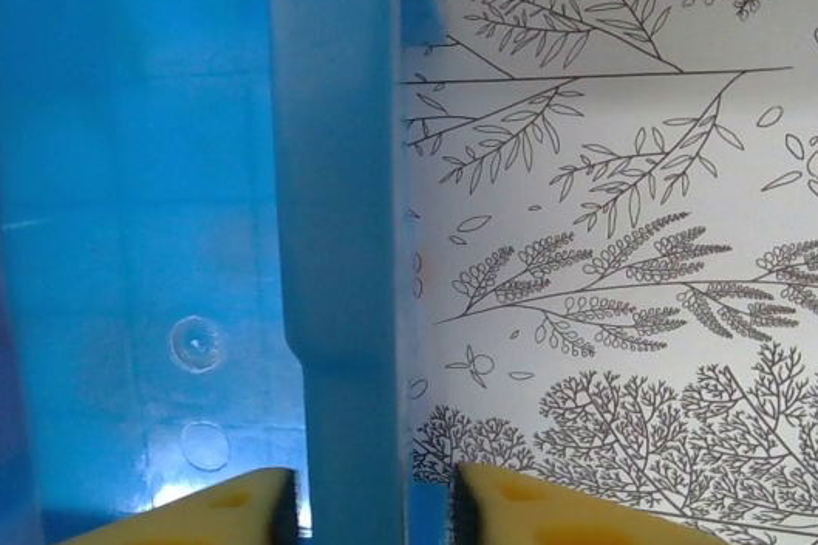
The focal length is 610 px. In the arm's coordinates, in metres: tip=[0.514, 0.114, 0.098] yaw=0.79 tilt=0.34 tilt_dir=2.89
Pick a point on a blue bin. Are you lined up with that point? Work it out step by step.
Blue bin: at (135, 89)
Spot straight below the gripper: (375, 493)
Gap right in the image ≈ -0.080 m
Gap up in the image ≈ 0.074 m
Image right, in the arm's axes = (cos(yaw), sin(yaw)) = (cos(0.79), sin(0.79)) = (0.704, 0.710)
Image up, in the arm's axes = (-sin(yaw), cos(yaw)) = (-0.710, 0.704)
Move = gap right * image right + gap up * image up = -0.080 * (0.704, 0.710) + 0.074 * (-0.710, 0.704) = (-0.109, -0.005) m
Target = tip + move = (0.514, 0.114) + (-0.109, -0.005) = (0.405, 0.109) m
Length of the move = sqrt((-0.109)^2 + (-0.005)^2) = 0.109 m
Lined up (within 0.02 m)? 0.109 >= 0.02, so no
